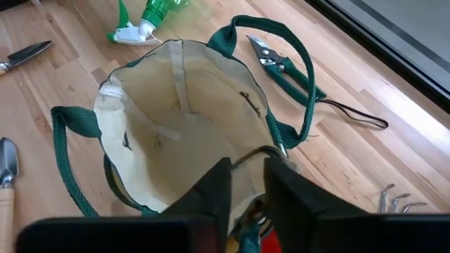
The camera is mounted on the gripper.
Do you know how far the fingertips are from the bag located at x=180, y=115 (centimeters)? 20.7
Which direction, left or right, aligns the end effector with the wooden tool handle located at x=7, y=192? left
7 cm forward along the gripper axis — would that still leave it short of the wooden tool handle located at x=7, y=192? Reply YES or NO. YES
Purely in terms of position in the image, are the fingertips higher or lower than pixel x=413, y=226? higher
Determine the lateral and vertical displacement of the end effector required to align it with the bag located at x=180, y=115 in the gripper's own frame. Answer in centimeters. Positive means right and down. (-7.5, 3.5)
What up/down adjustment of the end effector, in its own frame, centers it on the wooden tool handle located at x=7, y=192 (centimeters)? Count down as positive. 12.2
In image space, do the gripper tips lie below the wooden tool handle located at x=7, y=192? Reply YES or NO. NO
